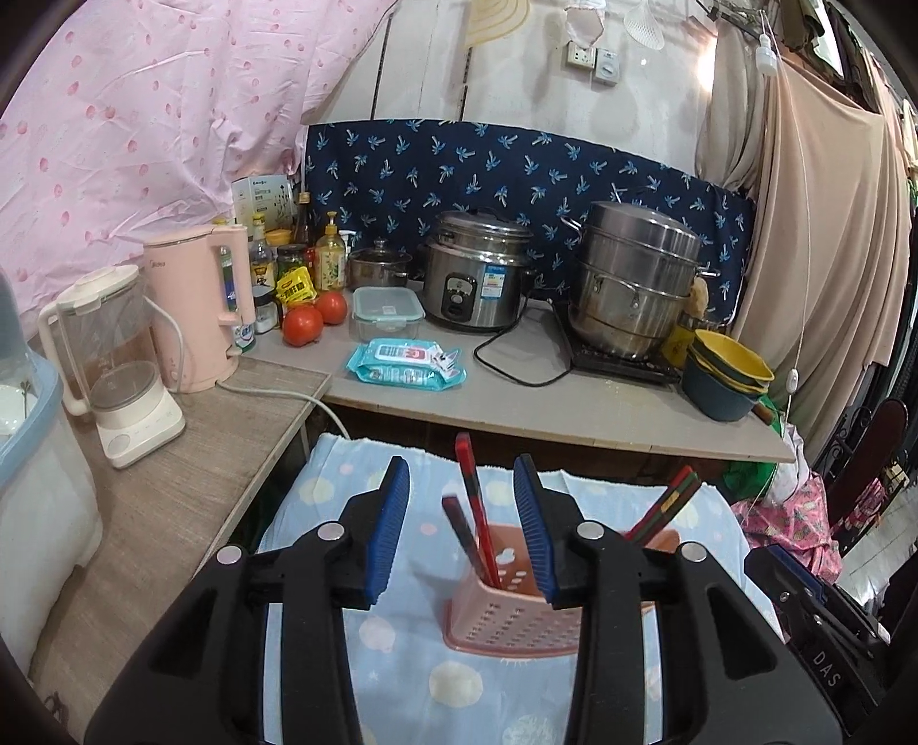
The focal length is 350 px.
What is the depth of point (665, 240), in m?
0.57
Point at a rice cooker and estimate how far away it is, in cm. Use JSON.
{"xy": [479, 275], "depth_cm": 73.4}
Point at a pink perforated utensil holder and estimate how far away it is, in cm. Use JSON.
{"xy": [511, 622], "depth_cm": 21.6}
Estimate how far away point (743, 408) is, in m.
0.60
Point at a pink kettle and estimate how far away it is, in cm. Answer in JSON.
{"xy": [186, 285], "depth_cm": 37.3}
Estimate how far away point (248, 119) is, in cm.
57.5
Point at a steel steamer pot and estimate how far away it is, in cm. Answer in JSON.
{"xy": [636, 275], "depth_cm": 62.3}
